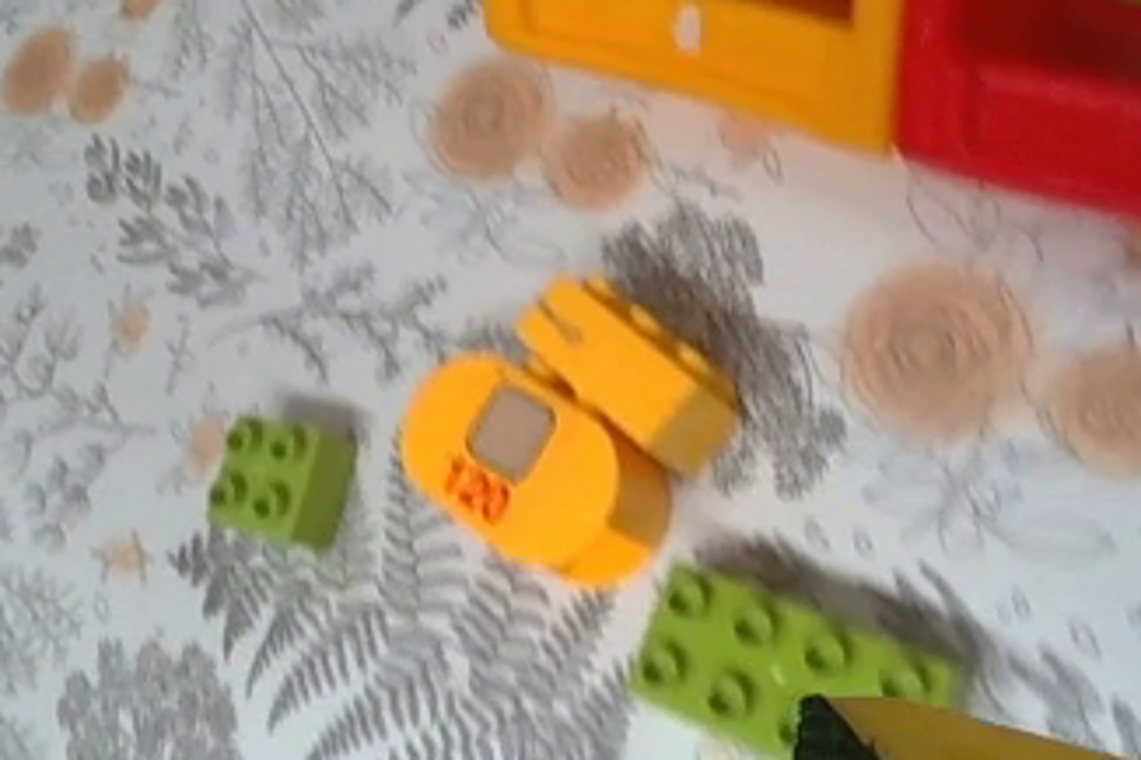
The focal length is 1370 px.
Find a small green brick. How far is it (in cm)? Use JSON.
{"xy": [285, 474], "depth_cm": 37.5}
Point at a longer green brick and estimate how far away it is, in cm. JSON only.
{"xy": [785, 653], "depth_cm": 28.4}
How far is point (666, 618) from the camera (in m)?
0.302
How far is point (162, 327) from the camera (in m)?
0.449
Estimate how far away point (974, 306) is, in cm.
30.9
